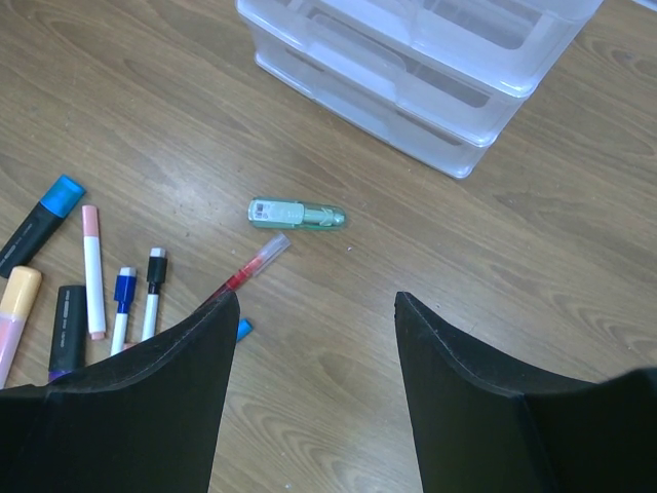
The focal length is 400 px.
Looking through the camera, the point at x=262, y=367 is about 343 millimetres away.
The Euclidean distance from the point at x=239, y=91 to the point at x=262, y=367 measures 260 millimetres.
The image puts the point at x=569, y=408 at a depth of 44 millimetres.
